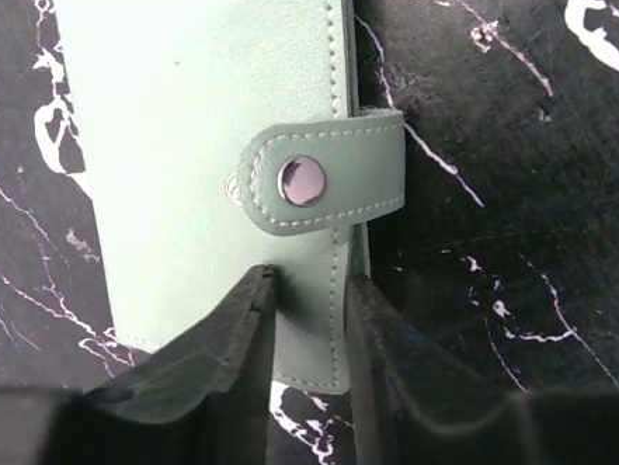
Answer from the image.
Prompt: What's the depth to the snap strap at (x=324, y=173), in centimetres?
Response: about 11.9 centimetres

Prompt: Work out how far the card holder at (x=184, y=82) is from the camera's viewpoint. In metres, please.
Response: about 0.134 metres

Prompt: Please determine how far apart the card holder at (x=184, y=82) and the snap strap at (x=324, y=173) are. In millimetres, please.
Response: about 41 millimetres

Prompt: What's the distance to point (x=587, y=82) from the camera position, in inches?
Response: about 5.0 inches

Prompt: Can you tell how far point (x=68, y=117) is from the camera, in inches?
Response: about 6.9 inches

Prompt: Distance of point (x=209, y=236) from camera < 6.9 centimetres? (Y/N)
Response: N

